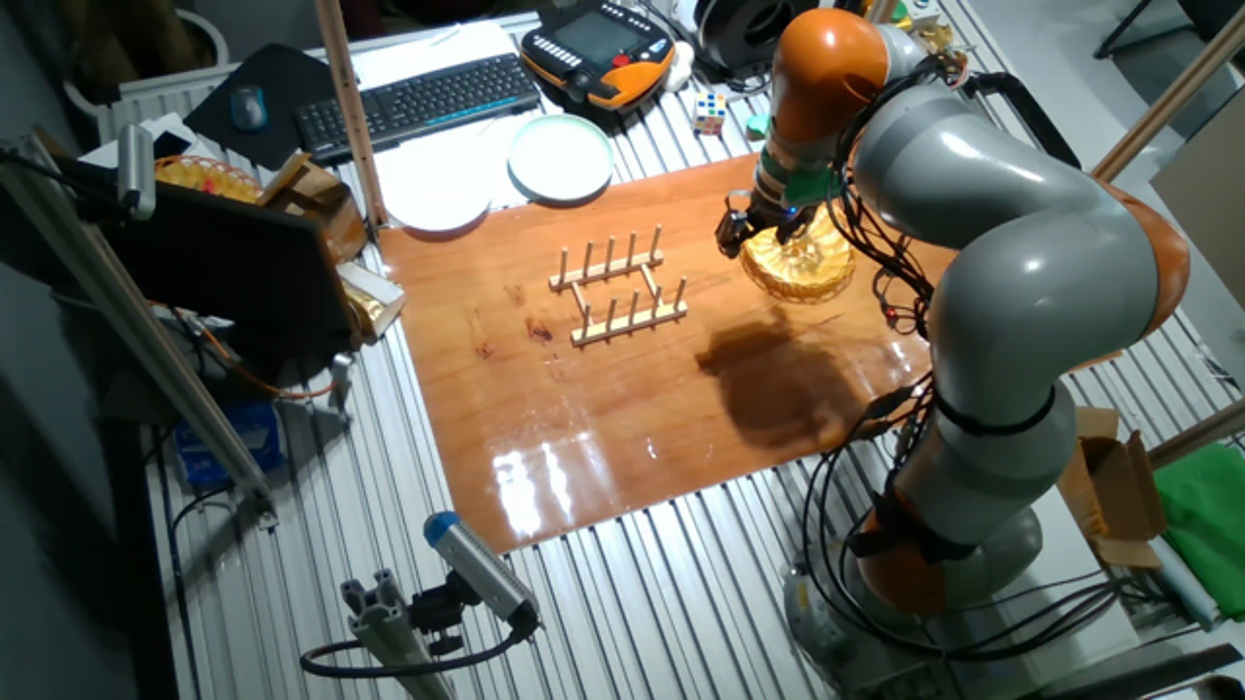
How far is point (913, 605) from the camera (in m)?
0.955
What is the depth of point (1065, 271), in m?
0.694
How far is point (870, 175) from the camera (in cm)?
88.2
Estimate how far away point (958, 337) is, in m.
0.731
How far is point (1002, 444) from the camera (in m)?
0.808
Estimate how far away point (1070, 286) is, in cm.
69.0
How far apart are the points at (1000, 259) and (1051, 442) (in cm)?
20.4
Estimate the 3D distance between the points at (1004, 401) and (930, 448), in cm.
15.5
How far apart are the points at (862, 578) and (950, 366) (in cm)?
32.6
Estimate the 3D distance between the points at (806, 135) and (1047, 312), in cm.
42.7
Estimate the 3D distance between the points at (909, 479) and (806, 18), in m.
0.511
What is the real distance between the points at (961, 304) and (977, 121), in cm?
22.0
